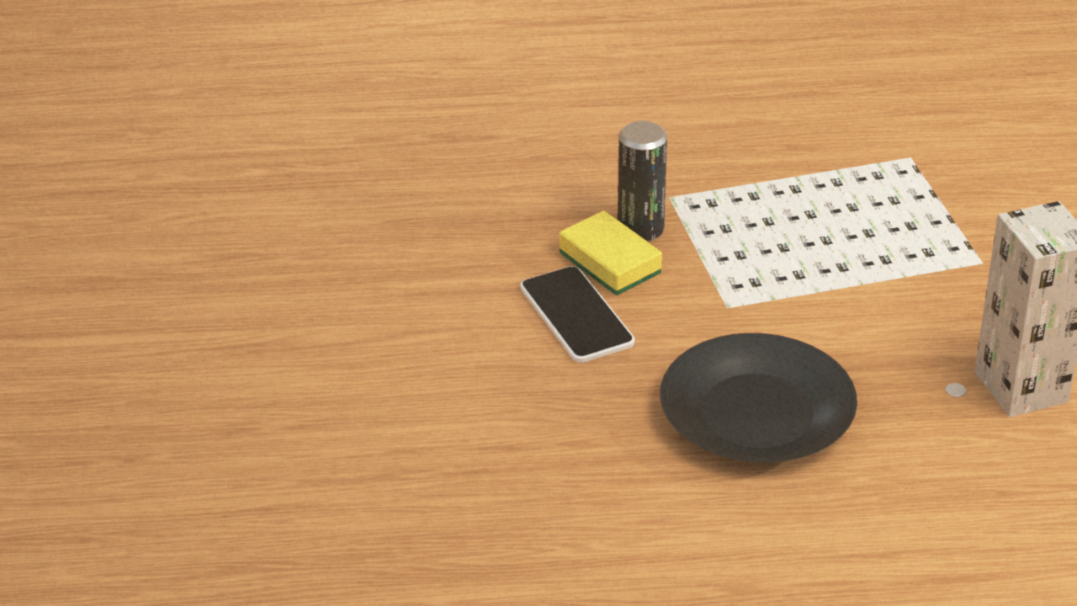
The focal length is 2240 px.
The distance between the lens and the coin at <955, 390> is 2.3 m.
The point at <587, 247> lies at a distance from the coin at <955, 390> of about 0.4 m.
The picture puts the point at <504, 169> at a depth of 2.6 m.
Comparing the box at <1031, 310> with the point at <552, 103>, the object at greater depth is the point at <552, 103>.
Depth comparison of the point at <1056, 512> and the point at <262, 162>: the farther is the point at <262, 162>.
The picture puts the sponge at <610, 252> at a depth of 2.4 m.
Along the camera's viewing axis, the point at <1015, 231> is 2.2 m out.
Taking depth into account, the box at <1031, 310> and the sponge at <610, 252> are 0.5 m apart.
